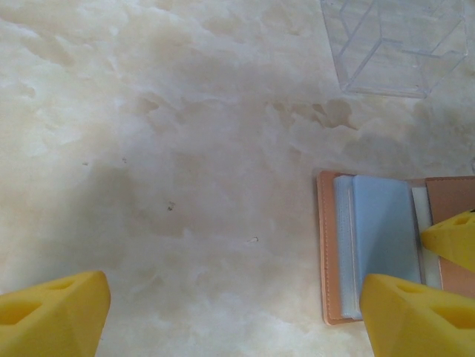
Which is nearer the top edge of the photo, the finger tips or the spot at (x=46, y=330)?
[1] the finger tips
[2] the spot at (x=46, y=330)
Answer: [1]
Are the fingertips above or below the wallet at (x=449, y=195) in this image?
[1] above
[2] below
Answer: [2]
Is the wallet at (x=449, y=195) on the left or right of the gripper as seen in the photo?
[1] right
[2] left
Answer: [1]
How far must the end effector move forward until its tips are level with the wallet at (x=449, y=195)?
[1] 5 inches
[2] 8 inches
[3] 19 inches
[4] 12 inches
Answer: [1]
